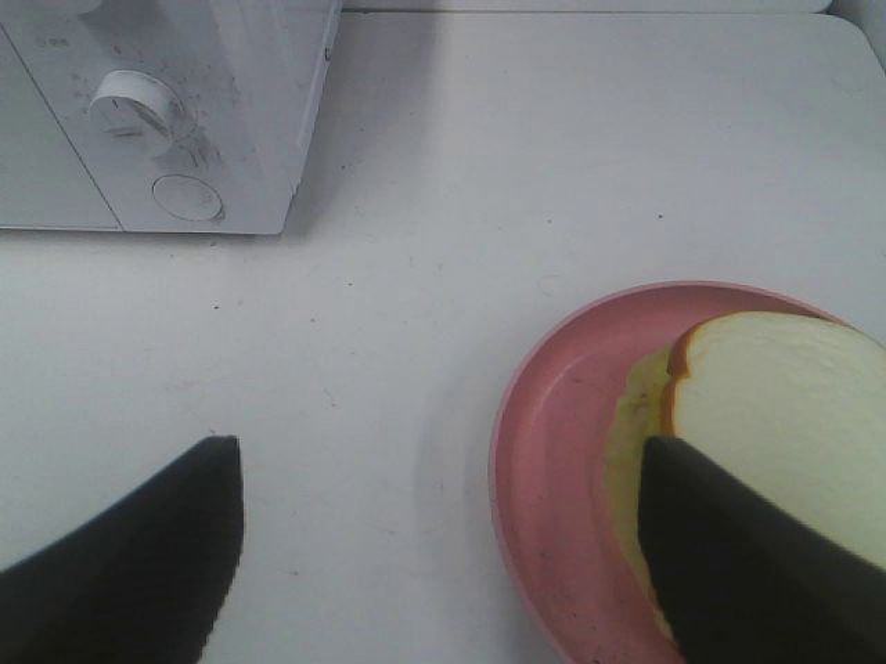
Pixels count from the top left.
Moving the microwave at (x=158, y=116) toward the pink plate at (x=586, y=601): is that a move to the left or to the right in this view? Right.
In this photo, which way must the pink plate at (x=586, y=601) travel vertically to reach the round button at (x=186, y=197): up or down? Up.
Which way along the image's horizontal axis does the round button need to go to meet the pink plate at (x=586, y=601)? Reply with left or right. Right.
